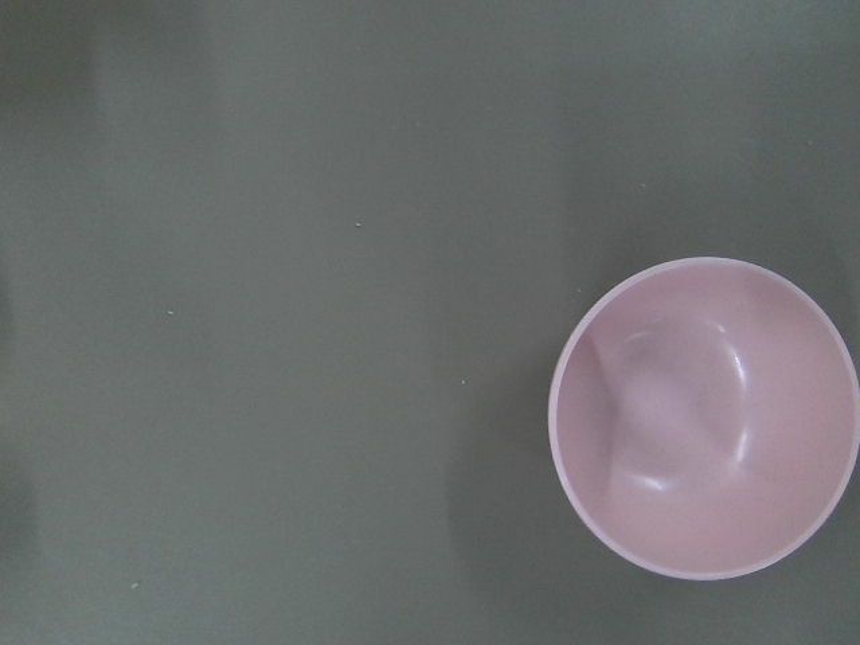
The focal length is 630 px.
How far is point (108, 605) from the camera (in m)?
0.30
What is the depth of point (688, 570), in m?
0.26
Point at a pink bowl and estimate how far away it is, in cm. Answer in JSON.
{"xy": [706, 399], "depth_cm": 30.8}
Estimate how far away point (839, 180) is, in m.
0.32
